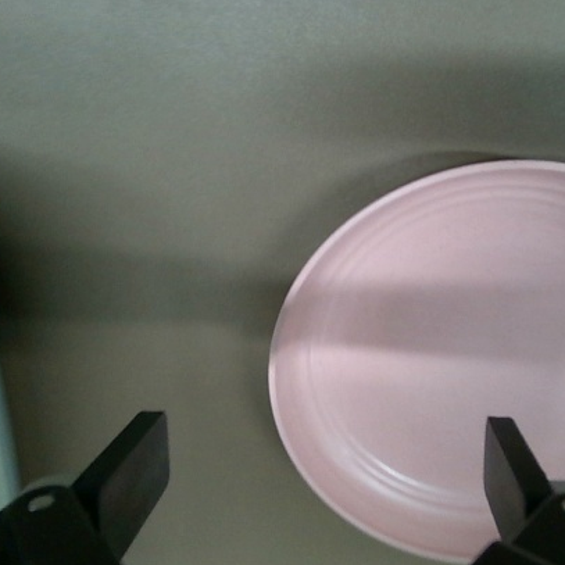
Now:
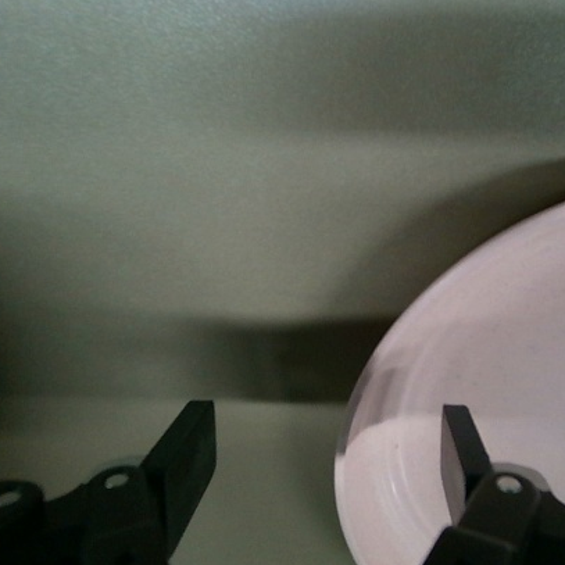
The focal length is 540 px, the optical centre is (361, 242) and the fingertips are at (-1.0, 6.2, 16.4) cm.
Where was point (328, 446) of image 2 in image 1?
[264, 360]
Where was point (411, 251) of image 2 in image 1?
[332, 214]
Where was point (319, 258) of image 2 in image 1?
[266, 217]
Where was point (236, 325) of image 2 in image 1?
[201, 265]
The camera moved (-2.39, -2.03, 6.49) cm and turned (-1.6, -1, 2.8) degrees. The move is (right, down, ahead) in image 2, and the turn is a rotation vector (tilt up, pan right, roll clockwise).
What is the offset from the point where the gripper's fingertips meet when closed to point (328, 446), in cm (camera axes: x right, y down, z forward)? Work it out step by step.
Match in image 1: (264, 360)
Lens distortion: small
With the camera's turn undone = (264, 360) rotated by (1.6, 1, -2.8) degrees = (280, 348)
Parallax in y = 348 - 446 = -98 px
Pixels from centre = 348 - 242 = 106 px
Depth = (focal length * move down - pixels from centre * move ahead) / parallax = (540 * (-2.03) - 106 * 6.49) / (-98) = (-1096.2 - 687.94) / (-98) = -1784.14 / (-98) = 18.2 cm
Right of the camera = (x - centre x) * depth / focal length = (328 - 361) * 18.2 / 540 = -1.1 cm
Down from the camera = (y - centre y) * depth / focal length = (446 - 242) * 18.2 / 540 = 6.9 cm
From the fingertips = (right, down, depth) - fingertips = (-1.1, 6.9, 18.2) - (-1.0, 6.2, 16.4) = (-0.1, 0.7, 1.8) cm
Between the fingers? no
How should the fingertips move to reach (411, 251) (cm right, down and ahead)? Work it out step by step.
Match in image 1: (332, 214)
Lens distortion: small
With the camera's turn undone = (332, 214) rotated by (1.6, 1, -2.8) degrees = (340, 200)
Parallax in x = 340 - 411 = -71 px
Pixels from centre = 340 - 361 = -21 px
Depth = (focal length * move right - pixels from centre * move ahead) / parallax = (540 * (-2.39) - (-21) * 6.49) / (-71) = (-1290.6 - (-136.29)) / (-71) = -1154.31 / (-71) = 16.3 cm
Right of the camera = (x - centre x) * depth / focal length = (411 - 361) * 16.3 / 540 = 1.5 cm
Down from the camera = (y - centre y) * depth / focal length = (251 - 242) * 16.3 / 540 = 0.3 cm
From the fingertips = (right, down, depth) - fingertips = (1.5, 0.3, 16.3) - (-1.0, 6.2, 16.4) = (2.5, -5.9, -0.1) cm
Between the fingers? no
